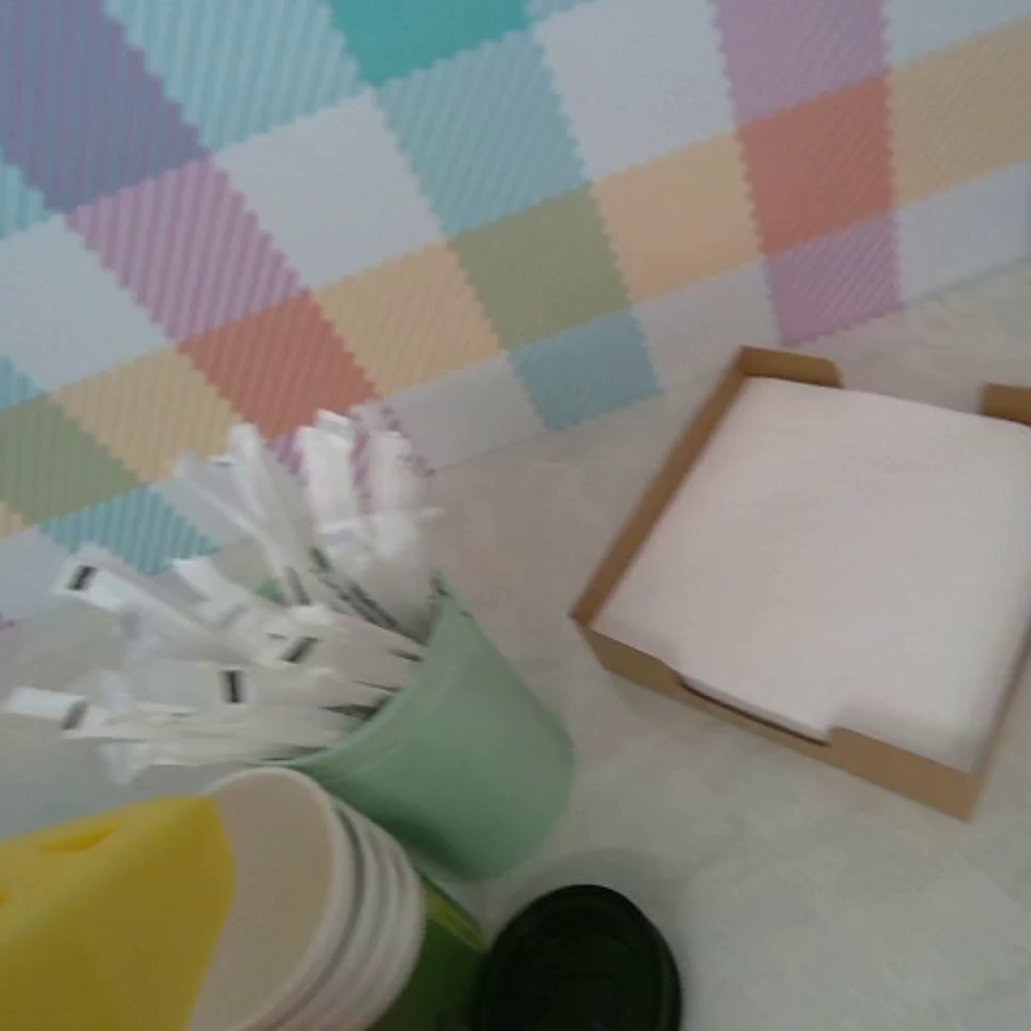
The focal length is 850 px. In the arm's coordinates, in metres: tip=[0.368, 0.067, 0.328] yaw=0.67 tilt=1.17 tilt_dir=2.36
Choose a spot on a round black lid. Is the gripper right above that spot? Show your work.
Round black lid: at (583, 971)
Spot straight below the gripper: below the picture
Offset right in the picture ≈ -0.109 m
Offset up in the picture ≈ 0.051 m
Picture right, in the arm's axes = (cos(yaw), sin(yaw)) = (cos(0.67), sin(0.67)) = (0.784, 0.621)
Picture up, in the arm's axes = (-sin(yaw), cos(yaw)) = (-0.621, 0.784)
Move = offset right × picture right + offset up × picture up = -0.109 × (0.784, 0.621) + 0.051 × (-0.621, 0.784) = (-0.117, -0.028) m
Goal = tip + move = (0.368, 0.067) + (-0.117, -0.028) = (0.251, 0.039) m
Length of the move = √((-0.117)² + (-0.028)²) = 0.120 m
Lined up (within 0.02 m)? 0.120 ≥ 0.02, so no
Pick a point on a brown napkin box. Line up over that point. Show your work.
Brown napkin box: at (851, 570)
Spot straight below the gripper: below the picture
Offset right in the picture ≈ 0.034 m
Offset up in the picture ≈ 0.220 m
Picture right, in the arm's axes = (cos(yaw), sin(yaw)) = (cos(0.67), sin(0.67)) = (0.784, 0.621)
Picture up, in the arm's axes = (-sin(yaw), cos(yaw)) = (-0.621, 0.784)
Move = offset right × picture right + offset up × picture up = 0.034 × (0.784, 0.621) + 0.220 × (-0.621, 0.784) = (-0.110, 0.194) m
Goal = tip + move = (0.368, 0.067) + (-0.110, 0.194) = (0.258, 0.261) m
Length of the move = √((-0.110)² + 0.194²) = 0.223 m
Lined up to begin with (within 0.02 m)? 0.223 ≥ 0.02, so no
